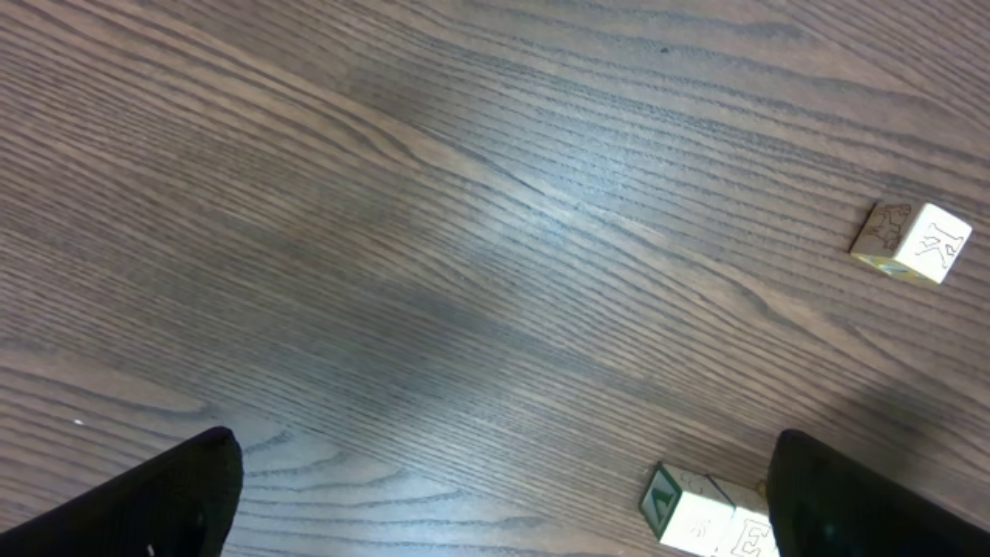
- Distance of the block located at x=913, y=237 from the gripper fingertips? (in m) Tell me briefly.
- The distance separating the block located at x=913, y=237 from the fingertips is 0.248 m.
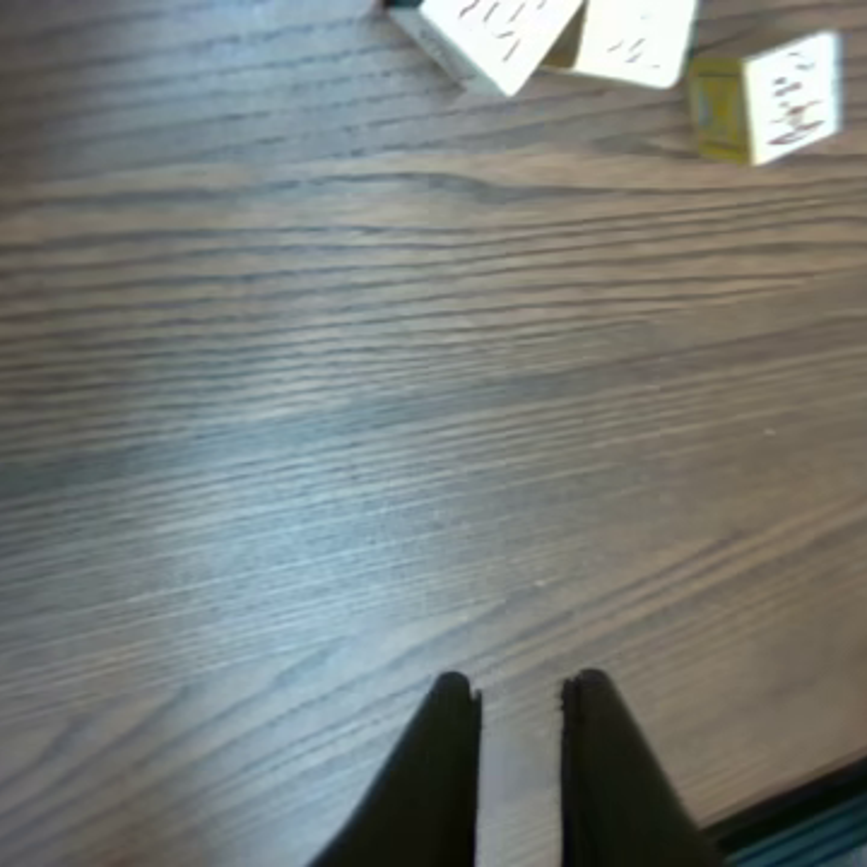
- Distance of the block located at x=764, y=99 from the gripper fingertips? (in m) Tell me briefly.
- The distance separating the block located at x=764, y=99 from the fingertips is 0.193 m.
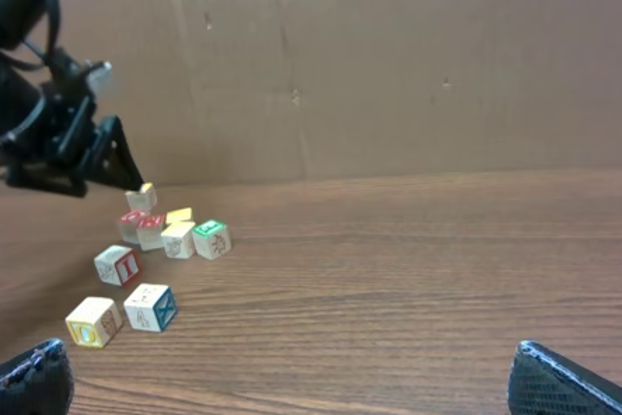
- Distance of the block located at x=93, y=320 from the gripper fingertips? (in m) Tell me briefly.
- The distance separating the block located at x=93, y=320 from the fingertips is 0.342 m.
